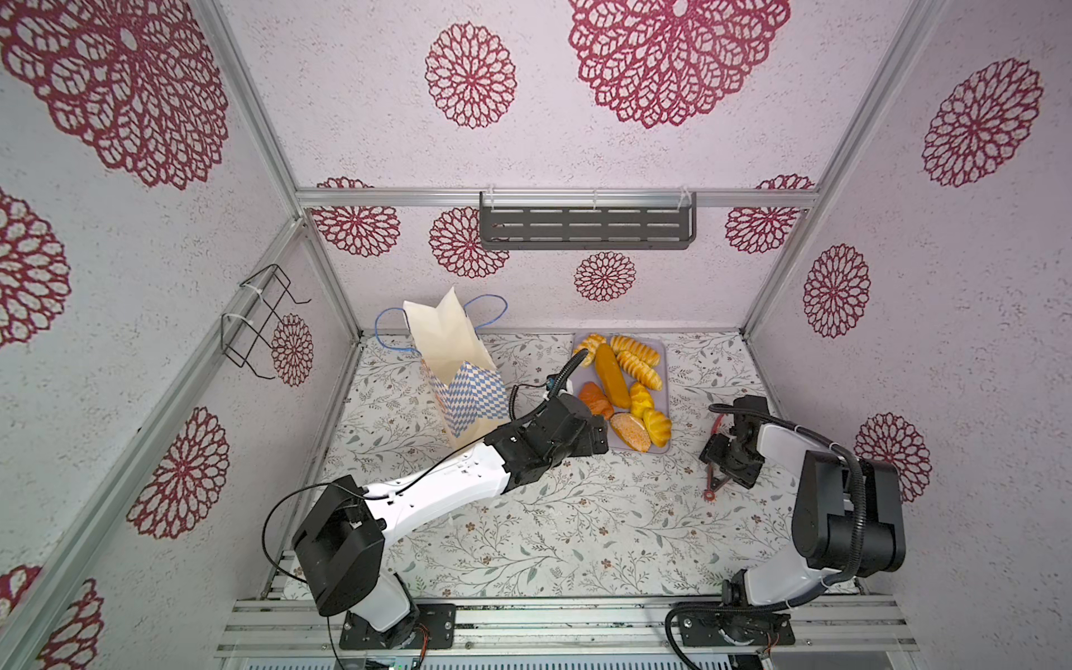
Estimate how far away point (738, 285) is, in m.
1.171
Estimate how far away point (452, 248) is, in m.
1.074
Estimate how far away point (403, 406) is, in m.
1.077
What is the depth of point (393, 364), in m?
1.166
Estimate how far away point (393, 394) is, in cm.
109.8
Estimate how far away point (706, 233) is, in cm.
105.0
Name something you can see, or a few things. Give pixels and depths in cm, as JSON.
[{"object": "yellow bread roll", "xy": [659, 428], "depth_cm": 96.6}, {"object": "yellow corn bread", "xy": [640, 401], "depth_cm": 103.5}, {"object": "twisted bread", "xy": [646, 374], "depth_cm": 106.4}]
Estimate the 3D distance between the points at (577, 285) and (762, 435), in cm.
65.6
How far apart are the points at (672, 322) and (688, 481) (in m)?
0.524
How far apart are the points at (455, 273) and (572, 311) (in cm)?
35.7
